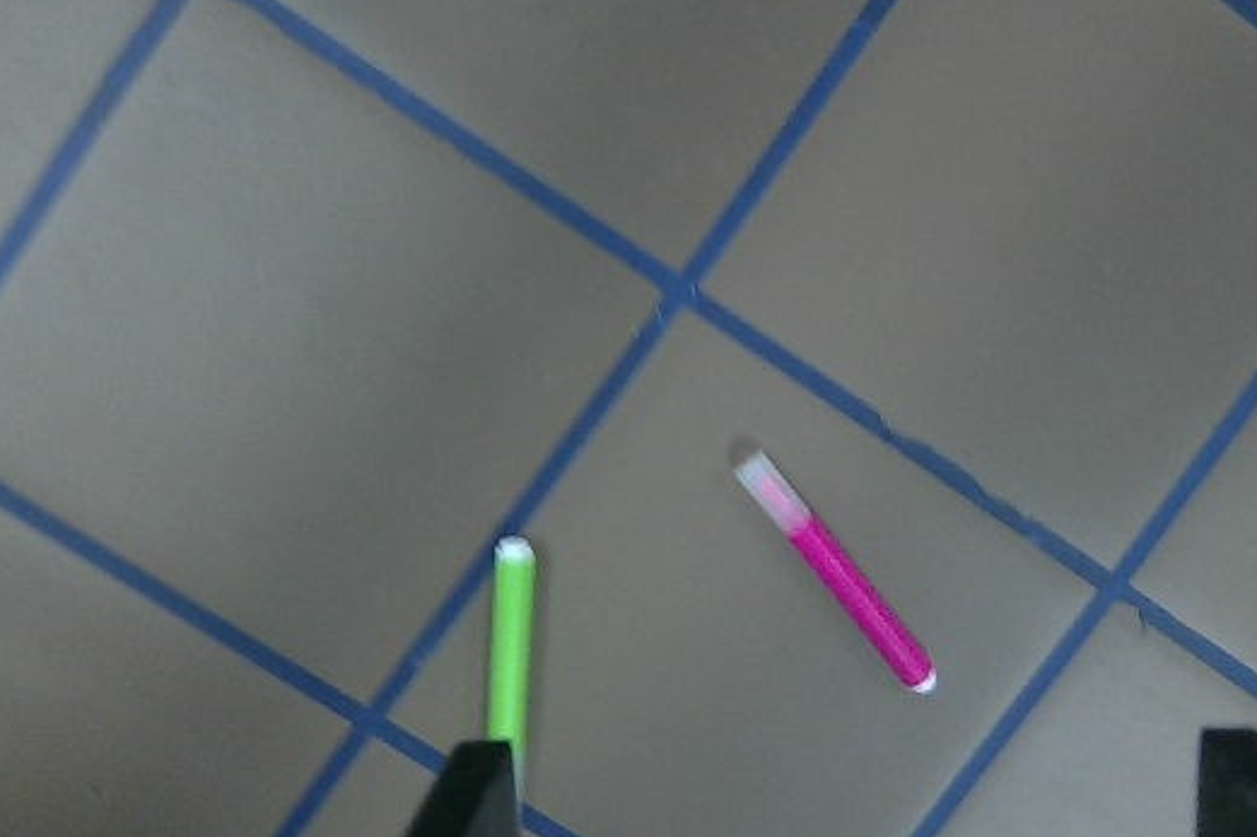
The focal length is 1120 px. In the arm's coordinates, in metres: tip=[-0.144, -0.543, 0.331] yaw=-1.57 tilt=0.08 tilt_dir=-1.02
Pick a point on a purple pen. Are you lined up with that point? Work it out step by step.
Purple pen: at (758, 476)
Where the gripper would land: (747, 436)
Error right in the picture ≈ 0.004 m
Error up in the picture ≈ -0.016 m
Picture right, in the arm's axes = (cos(yaw), sin(yaw)) = (cos(-1.57), sin(-1.57)) = (0.001, -1.000)
Picture up, in the arm's axes = (-sin(yaw), cos(yaw)) = (1.000, 0.001)
Move = error right × picture right + error up × picture up = 0.004 × (0.001, -1.000) + (-0.016) × (1.000, 0.001) = (-0.016, -0.004) m
New position = tip + move = (-0.144, -0.543) + (-0.016, -0.004) = (-0.160, -0.547) m
Distance to move = √((-0.016)² + (-0.004)²) = 0.016 m
Lined up (within 0.02 m)? 0.016 < 0.02, so yes
